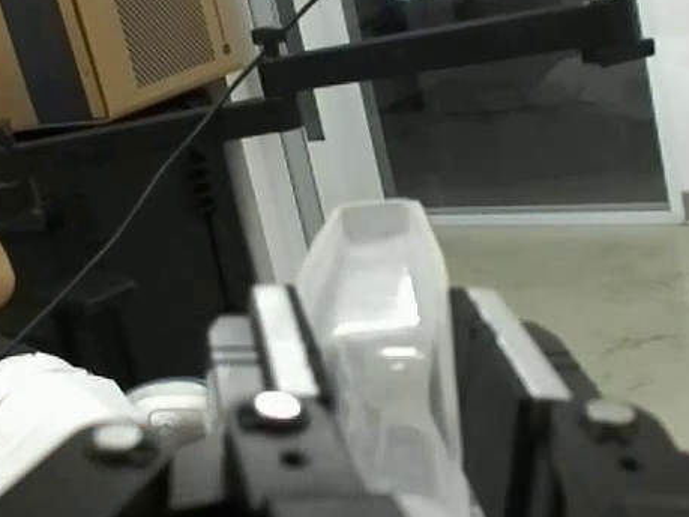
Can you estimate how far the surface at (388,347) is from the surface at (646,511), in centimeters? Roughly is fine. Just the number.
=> 6
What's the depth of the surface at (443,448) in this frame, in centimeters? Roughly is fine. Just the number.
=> 16
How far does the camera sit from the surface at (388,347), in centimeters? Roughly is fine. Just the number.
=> 17
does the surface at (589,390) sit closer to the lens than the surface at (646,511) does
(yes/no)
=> no
